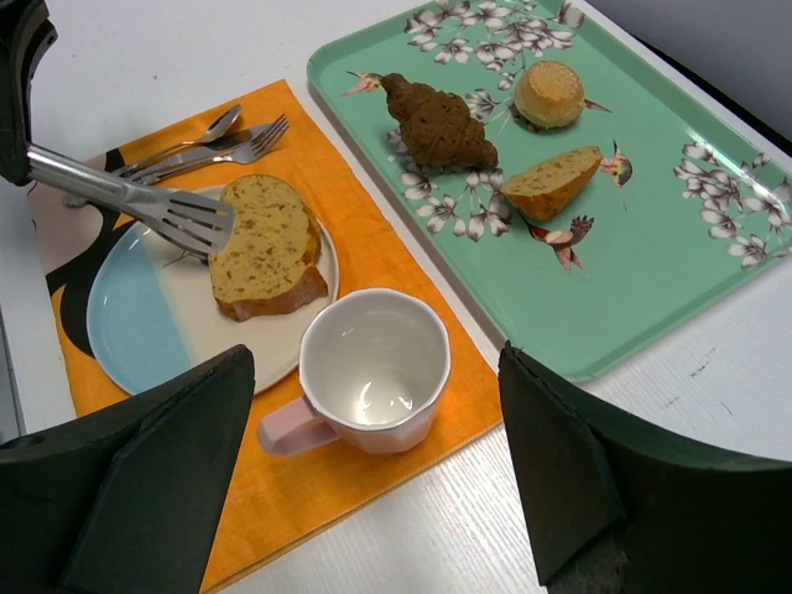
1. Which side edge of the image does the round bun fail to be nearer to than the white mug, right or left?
Left.
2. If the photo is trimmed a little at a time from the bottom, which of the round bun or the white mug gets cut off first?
The white mug.
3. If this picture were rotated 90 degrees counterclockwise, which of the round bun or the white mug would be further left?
The round bun.
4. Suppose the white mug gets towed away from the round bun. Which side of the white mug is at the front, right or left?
Left.
